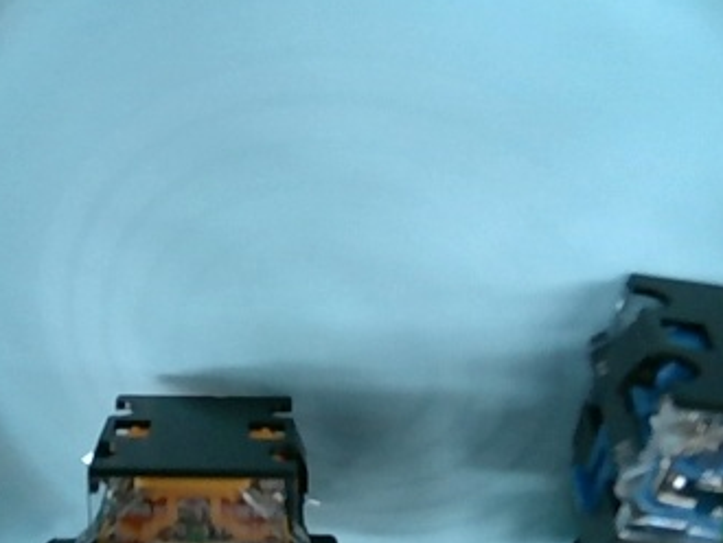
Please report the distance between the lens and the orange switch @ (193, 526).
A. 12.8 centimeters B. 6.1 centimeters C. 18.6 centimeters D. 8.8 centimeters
A
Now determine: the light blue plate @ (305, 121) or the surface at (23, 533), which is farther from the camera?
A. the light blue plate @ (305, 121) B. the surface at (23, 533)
B
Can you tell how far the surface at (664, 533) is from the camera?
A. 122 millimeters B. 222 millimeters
A
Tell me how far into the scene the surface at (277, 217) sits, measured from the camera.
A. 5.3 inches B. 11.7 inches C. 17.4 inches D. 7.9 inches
A
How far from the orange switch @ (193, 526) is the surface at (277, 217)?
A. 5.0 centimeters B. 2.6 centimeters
A
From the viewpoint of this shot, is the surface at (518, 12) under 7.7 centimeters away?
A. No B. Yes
A
